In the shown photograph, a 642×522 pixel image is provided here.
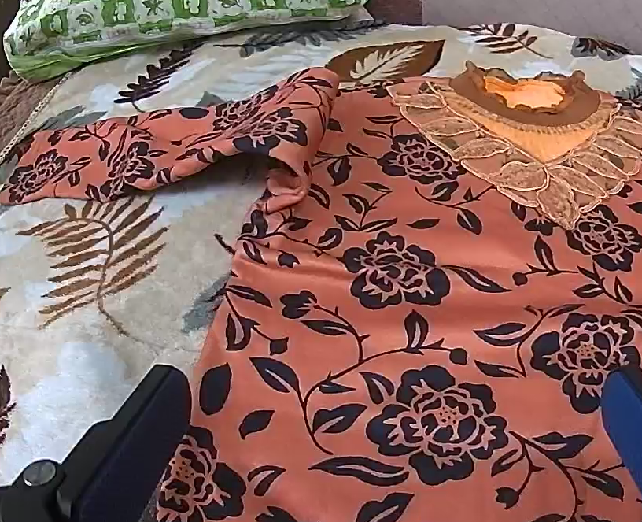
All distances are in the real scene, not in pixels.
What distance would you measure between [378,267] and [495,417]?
0.126 metres

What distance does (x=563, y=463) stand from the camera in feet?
0.741

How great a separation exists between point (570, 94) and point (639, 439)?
461 millimetres

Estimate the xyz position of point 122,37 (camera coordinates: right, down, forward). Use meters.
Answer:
(-0.262, -0.273, 0.532)

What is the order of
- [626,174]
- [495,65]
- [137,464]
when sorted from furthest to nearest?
1. [495,65]
2. [626,174]
3. [137,464]

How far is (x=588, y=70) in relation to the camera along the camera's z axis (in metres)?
0.495

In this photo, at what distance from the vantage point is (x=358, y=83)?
49.9cm

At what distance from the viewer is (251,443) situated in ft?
0.841

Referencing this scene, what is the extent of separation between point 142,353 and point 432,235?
0.715 ft

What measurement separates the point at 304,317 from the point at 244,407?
7.0 centimetres

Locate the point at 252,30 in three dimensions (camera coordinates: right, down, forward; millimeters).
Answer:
(-96, -293, 571)

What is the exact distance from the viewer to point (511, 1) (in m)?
0.571

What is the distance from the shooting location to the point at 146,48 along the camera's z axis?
58.0cm

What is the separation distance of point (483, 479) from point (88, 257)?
1.064 ft

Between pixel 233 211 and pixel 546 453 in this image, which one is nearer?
pixel 546 453

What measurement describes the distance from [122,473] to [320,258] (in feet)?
0.829

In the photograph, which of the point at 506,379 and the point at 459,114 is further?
the point at 459,114

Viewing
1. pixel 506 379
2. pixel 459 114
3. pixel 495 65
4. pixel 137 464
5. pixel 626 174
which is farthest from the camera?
pixel 495 65

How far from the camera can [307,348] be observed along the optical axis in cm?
28.9

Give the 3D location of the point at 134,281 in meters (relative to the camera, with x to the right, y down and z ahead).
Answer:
(-0.138, 0.016, 0.337)

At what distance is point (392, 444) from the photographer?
25.0 centimetres

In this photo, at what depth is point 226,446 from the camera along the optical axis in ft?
0.838

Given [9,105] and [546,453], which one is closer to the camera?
[546,453]
